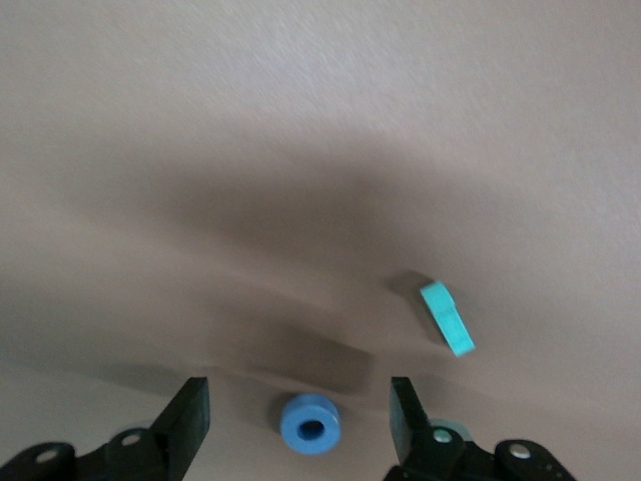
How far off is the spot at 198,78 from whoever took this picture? 12.5 centimetres.
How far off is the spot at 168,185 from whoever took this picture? 13.5 centimetres.
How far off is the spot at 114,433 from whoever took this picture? 16.6 centimetres.
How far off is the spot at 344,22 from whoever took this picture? 12.1 centimetres.
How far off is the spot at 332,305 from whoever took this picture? 14.9 centimetres.
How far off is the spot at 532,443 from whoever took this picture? 10.2 centimetres.
